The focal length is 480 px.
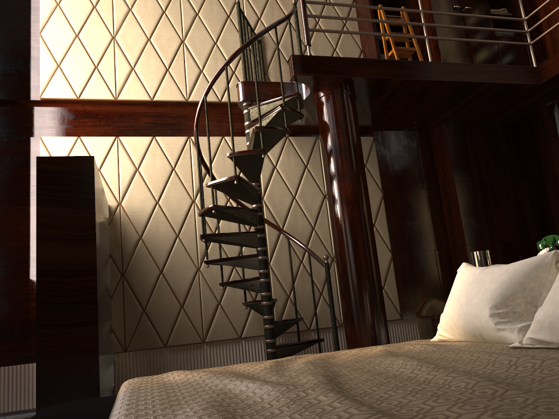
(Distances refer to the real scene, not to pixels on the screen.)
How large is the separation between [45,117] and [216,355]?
245cm

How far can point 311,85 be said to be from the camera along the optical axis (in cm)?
366

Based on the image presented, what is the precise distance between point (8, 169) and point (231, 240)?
1.89m

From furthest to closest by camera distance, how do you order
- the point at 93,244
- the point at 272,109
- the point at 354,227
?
the point at 272,109, the point at 354,227, the point at 93,244

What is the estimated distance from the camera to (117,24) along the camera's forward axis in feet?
14.2

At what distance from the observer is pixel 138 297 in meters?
3.85

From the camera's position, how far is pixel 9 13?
412 cm

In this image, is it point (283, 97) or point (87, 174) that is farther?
point (283, 97)

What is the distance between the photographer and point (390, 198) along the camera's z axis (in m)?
4.65

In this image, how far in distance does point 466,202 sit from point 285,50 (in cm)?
227

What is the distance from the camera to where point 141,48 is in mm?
4326

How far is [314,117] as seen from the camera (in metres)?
4.27

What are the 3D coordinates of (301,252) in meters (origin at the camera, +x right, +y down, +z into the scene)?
(0.20, 0.38, 4.29)

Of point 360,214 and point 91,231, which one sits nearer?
point 91,231

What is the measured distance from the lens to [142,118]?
4290 mm

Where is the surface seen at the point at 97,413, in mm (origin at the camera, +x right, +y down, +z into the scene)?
(-531, 594, 1411)

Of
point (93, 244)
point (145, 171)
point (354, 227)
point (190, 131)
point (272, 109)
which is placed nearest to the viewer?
point (93, 244)

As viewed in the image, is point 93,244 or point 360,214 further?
point 360,214

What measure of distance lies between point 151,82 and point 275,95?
1197mm

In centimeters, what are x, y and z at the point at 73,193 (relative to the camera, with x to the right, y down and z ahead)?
(-116, -9, 273)

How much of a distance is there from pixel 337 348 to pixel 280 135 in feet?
5.17

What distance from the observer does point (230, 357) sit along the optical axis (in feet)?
13.0

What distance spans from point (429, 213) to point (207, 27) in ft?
9.11
